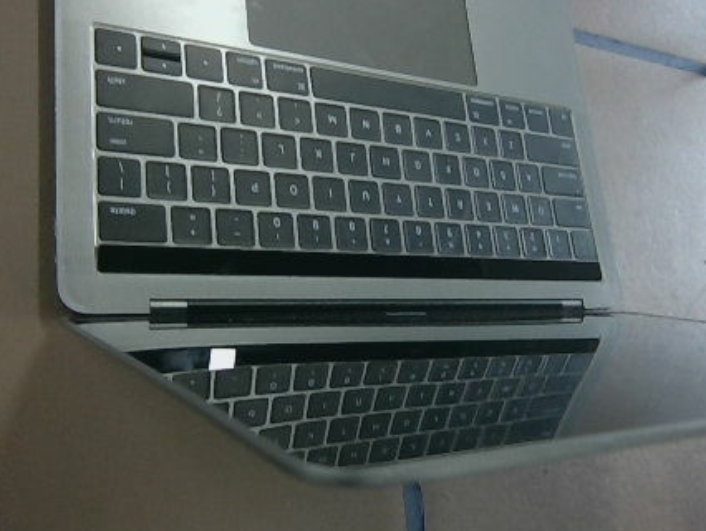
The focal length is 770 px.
What depth would a depth sensor at the camera report for the spot at pixel x=531, y=4? No need to be exact. Tell me briefly.
Maybe 18 inches.

How far is the spot at pixel x=633, y=140 from where the picture was taken? No need to be exact. Tell me briefly.
Somewhere near 20 inches.

Need depth of the spot at pixel x=140, y=87 from the camera. No need to be exact. Tell me briefly.
Roughly 13 inches from the viewpoint.

Could you check which is nearer to the camera, the spot at pixel x=527, y=55 or the spot at pixel x=415, y=329? Tell me briefly.
The closer one is the spot at pixel x=415, y=329.

